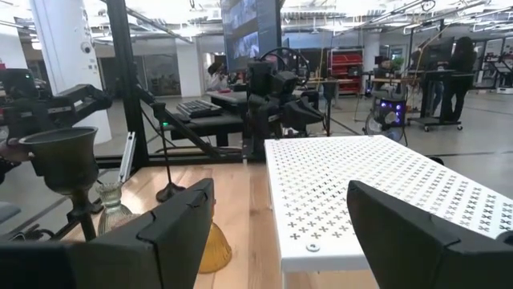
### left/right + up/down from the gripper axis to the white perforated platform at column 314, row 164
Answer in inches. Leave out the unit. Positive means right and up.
2.6, -3.5

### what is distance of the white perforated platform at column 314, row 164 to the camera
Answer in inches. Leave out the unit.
13.8

